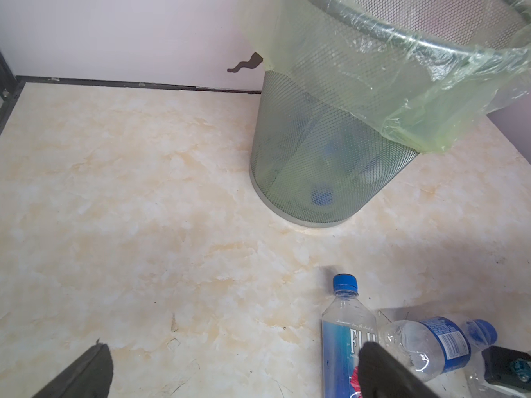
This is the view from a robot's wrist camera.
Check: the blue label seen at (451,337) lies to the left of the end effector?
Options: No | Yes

No

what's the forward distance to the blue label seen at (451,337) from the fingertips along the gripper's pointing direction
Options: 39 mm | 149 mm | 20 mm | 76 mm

149 mm

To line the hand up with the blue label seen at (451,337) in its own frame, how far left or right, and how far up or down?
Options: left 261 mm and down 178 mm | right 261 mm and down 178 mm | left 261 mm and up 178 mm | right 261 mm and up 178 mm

right 261 mm and down 178 mm

